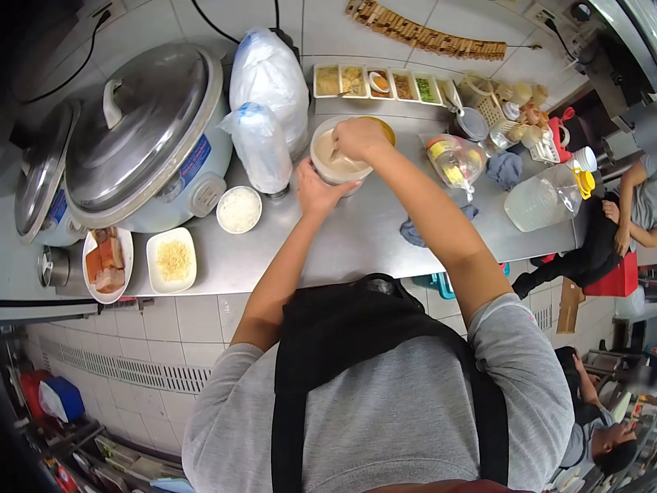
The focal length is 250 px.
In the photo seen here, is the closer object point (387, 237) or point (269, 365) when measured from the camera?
point (269, 365)

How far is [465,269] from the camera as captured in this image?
29.3 centimetres

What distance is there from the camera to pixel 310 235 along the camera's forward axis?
0.457 m

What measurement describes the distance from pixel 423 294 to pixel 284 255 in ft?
3.313

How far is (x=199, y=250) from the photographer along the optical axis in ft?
1.794

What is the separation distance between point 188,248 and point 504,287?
2.120ft

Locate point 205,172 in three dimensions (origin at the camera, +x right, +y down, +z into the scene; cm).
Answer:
(-26.5, -15.5, 47.6)

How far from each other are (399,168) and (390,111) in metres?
0.461

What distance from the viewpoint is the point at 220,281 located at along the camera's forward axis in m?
0.560

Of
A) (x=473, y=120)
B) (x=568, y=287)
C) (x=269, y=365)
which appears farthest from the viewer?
(x=568, y=287)

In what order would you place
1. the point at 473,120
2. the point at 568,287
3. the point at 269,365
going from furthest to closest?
1. the point at 568,287
2. the point at 473,120
3. the point at 269,365

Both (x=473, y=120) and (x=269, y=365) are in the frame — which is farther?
(x=473, y=120)

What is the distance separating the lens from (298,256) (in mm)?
433

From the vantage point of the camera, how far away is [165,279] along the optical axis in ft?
1.764

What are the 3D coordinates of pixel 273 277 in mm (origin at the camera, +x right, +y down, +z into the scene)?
(-91, 50, 408)

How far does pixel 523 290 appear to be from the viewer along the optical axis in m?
1.021

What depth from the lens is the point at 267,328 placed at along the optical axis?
0.357 metres

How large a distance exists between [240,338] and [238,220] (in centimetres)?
26.8

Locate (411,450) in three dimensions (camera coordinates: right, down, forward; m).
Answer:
(0.054, 0.148, 0.130)

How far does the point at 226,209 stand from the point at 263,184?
0.113m

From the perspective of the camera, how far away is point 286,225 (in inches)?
25.31

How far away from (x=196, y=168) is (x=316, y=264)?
1.126 ft
